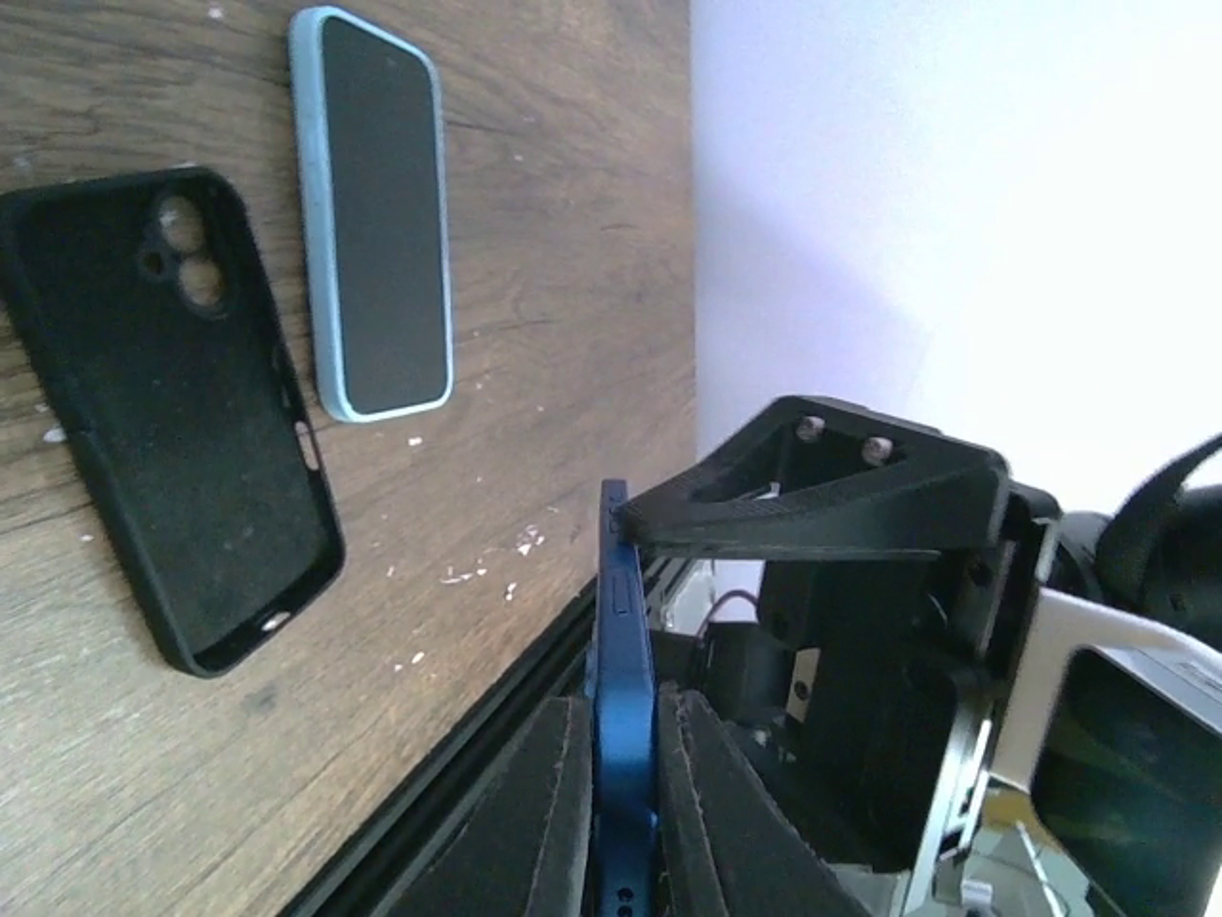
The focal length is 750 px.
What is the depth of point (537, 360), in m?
0.455
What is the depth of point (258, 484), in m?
0.258
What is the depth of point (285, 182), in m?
0.267
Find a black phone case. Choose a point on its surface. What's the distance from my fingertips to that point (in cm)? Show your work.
Where the fingertips would meet: pixel (623, 738), depth ≈ 9.5 cm
Black phone case: pixel (176, 396), depth ≈ 22.7 cm
Ahead = object depth − fingertip depth = 22.7 − 9.5 = 13.2 cm
Right of the fingertips ≈ -13.6 cm
Down from the fingertips ≈ -5.6 cm
Distance = √(ahead² + right² + down²) = √(13.2² + (-13.6)² + (-5.6)²) = 19.8 cm
